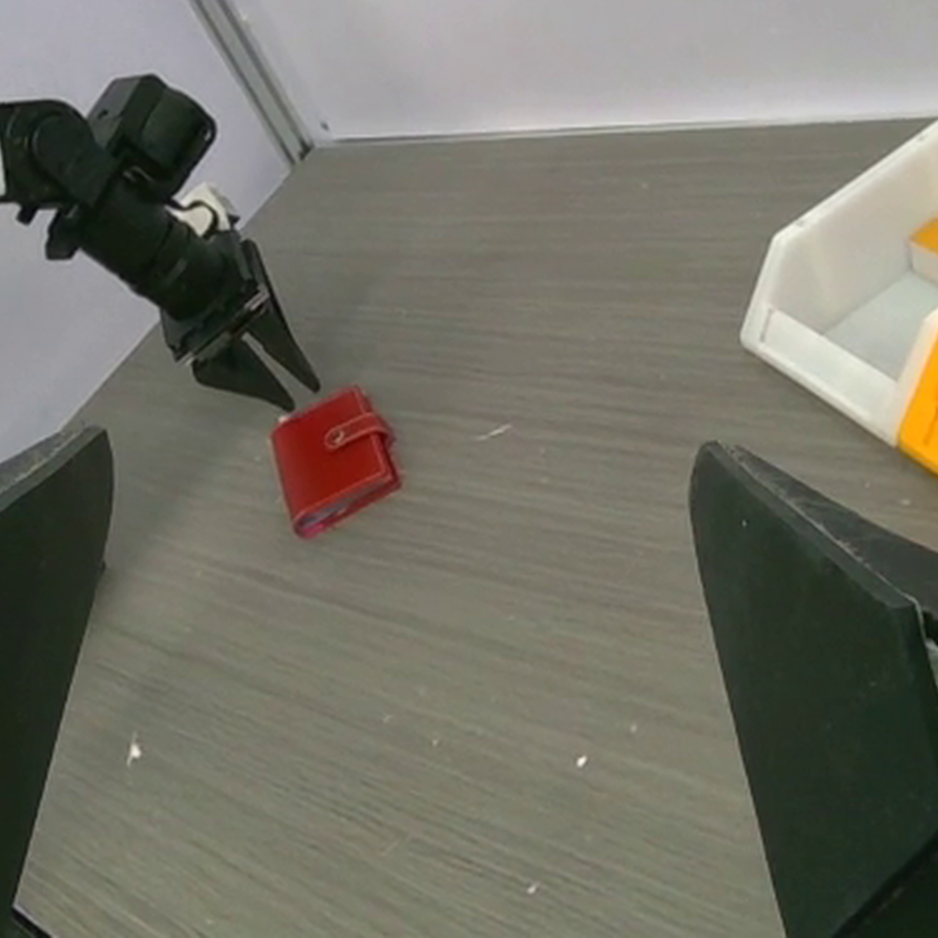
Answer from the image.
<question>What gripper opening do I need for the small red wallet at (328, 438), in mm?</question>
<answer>I'd say 82mm.</answer>
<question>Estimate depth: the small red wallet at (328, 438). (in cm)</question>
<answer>The small red wallet at (328, 438) sits about 74.2cm away.</answer>
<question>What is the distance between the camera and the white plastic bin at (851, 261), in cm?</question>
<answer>The depth is 62.2cm.</answer>
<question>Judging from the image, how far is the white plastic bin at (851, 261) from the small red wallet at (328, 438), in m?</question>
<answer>They're about 0.351m apart.</answer>
